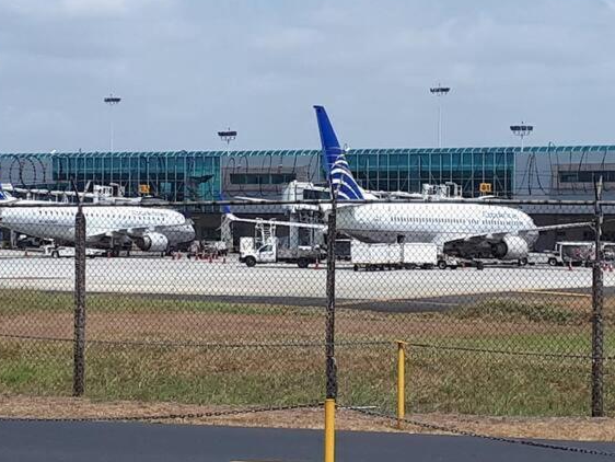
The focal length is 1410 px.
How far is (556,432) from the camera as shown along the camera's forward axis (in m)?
14.2

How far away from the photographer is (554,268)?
69385 mm

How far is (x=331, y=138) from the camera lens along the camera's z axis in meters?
79.4

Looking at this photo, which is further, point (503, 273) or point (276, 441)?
point (503, 273)

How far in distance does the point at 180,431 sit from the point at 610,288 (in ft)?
113

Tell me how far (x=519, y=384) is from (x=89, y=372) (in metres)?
5.77

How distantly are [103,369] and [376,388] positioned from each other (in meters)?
3.87

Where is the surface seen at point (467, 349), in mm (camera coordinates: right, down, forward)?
(2100, 1556, 18495)

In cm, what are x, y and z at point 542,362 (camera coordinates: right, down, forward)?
(328, 185, 1972)

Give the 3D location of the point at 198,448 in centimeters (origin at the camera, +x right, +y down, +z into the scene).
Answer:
(-100, 200, 1310)

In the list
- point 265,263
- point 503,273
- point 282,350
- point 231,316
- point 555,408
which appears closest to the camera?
point 555,408

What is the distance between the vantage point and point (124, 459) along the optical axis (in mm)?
12512

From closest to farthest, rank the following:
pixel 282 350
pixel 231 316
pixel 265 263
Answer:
pixel 282 350 → pixel 231 316 → pixel 265 263

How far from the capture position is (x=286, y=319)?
30.5 metres

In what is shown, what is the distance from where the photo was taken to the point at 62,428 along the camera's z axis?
14.4 metres

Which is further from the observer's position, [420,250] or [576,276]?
[420,250]

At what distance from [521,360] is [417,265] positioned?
157ft

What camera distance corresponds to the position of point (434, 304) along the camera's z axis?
121ft

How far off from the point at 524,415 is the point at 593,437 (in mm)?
1778

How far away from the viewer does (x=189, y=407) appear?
16059mm

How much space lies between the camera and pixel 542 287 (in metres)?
46.7

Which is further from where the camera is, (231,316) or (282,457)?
(231,316)

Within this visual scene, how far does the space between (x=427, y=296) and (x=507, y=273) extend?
20874 millimetres
